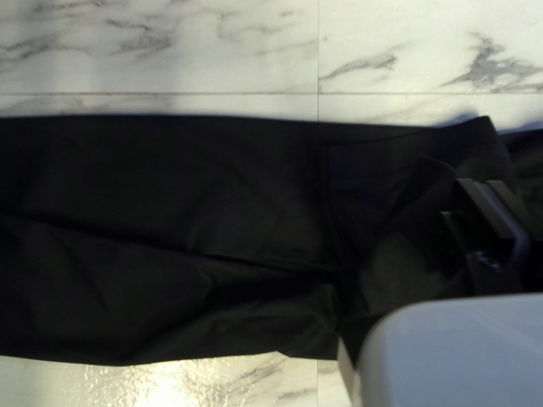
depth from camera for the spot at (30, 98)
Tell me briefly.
About 0.390 m.
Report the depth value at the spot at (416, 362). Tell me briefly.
Somewhere near 0.065 m.
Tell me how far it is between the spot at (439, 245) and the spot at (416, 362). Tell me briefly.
Best guess: 0.084 m.
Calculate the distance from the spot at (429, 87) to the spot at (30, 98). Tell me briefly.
0.357 m
